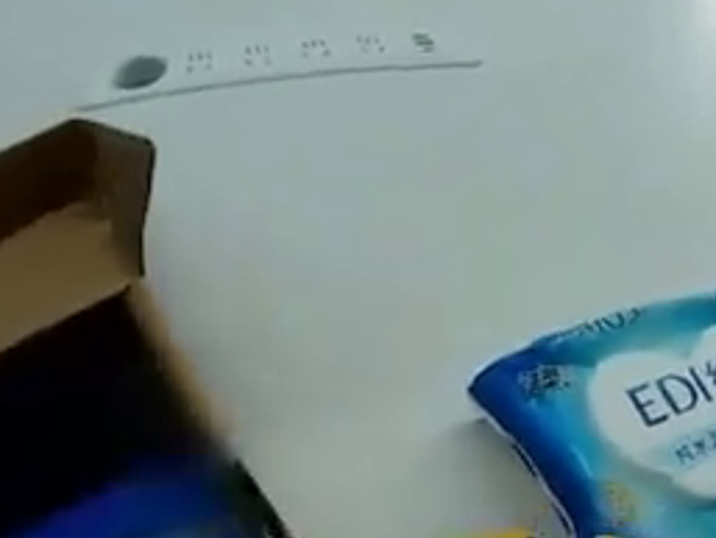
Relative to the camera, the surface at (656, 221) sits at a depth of 32.0 centimetres.
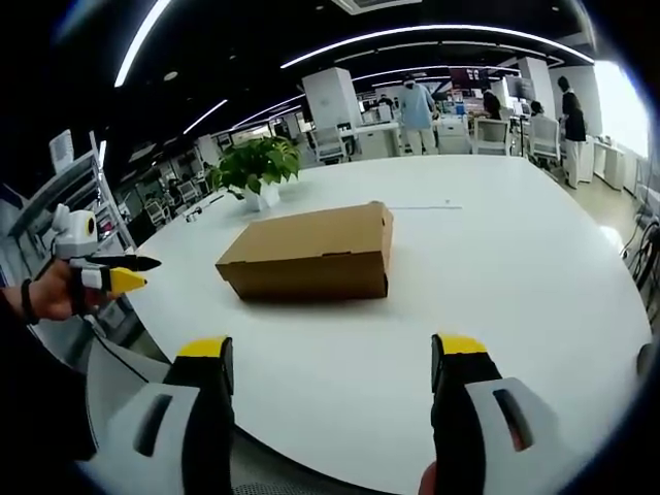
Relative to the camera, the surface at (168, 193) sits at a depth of 467.0 centimetres.
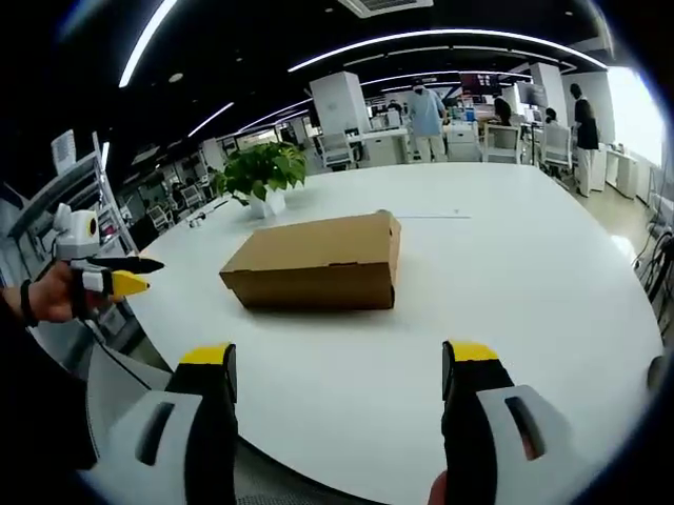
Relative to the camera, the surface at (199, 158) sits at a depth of 539.3 centimetres.
